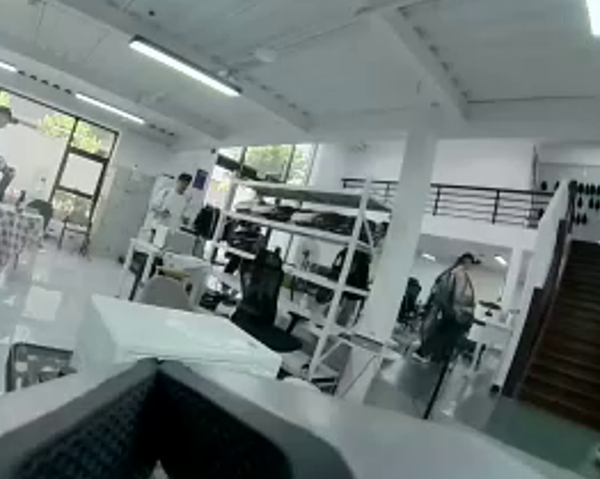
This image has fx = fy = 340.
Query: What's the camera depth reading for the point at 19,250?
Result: 2.84 m
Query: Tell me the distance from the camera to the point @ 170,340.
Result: 0.68 m
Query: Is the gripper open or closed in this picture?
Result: It isn't clear, because the dark shape at the bottom edge doesn't plainly show separate gripper fingers.
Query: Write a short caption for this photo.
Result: Bright white workshop with shelves and a staircase
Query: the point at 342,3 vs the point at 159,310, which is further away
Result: the point at 342,3
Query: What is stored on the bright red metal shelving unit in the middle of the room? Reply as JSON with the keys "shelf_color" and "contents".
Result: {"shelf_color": "white, not red", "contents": "dark items that are hard to make out"}
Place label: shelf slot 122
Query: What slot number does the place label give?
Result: Slot 122
